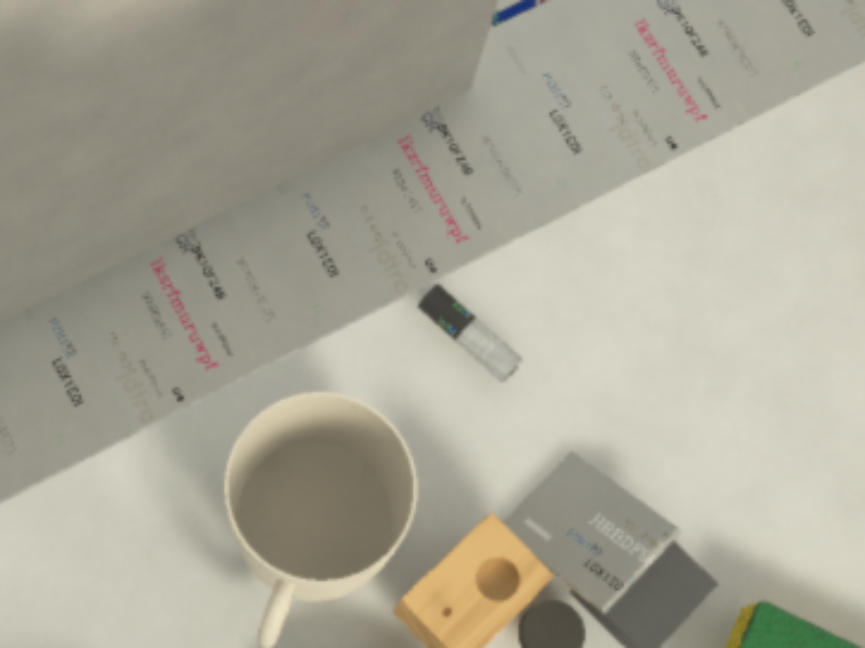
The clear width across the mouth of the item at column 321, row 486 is 91 mm.
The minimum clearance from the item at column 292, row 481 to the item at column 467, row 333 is 84 mm.
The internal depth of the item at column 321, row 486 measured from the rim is 110 mm.
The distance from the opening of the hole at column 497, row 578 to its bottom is 11 mm.
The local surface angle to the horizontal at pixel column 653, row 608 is 0 degrees.
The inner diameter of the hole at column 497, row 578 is 23 mm.
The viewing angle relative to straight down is 16 degrees.
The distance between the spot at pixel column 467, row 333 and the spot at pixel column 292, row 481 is 129 mm.
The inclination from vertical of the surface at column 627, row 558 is 61 degrees.
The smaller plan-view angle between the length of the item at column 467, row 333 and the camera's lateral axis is 42 degrees.
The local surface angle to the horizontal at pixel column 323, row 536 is 0 degrees.
